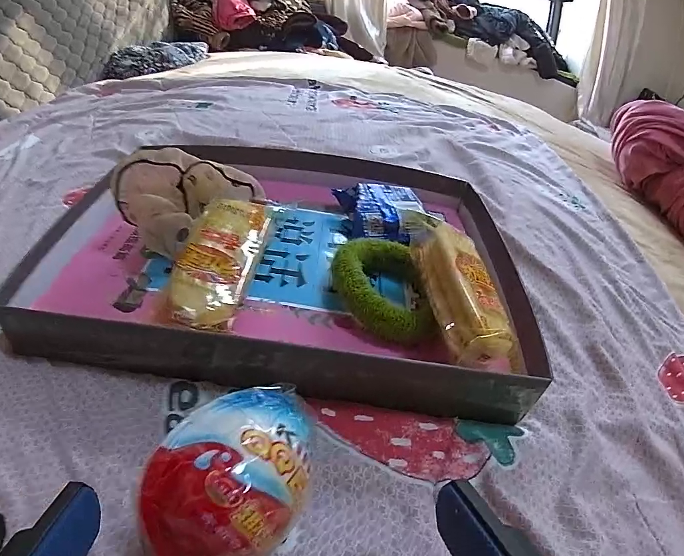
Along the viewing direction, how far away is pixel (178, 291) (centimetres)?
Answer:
18.8 cm
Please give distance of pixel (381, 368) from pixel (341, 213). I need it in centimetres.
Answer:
17.9 cm
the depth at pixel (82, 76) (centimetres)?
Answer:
83.6 cm
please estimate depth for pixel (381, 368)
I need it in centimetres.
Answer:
17.5 cm
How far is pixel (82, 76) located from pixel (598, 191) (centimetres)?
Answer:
118.7 cm
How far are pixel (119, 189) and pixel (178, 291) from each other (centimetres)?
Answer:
10.2 cm
